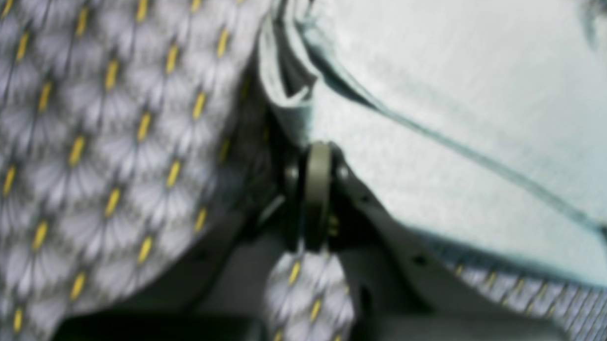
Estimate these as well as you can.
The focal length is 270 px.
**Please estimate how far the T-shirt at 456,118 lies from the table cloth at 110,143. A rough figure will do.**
226 millimetres

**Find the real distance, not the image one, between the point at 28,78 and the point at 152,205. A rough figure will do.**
75 millimetres

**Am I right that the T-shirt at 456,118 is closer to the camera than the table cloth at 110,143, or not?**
no

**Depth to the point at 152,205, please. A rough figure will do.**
132 millimetres

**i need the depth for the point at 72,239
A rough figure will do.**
118 millimetres

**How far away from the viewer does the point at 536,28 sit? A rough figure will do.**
246 millimetres

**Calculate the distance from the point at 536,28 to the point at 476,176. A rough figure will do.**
164 millimetres

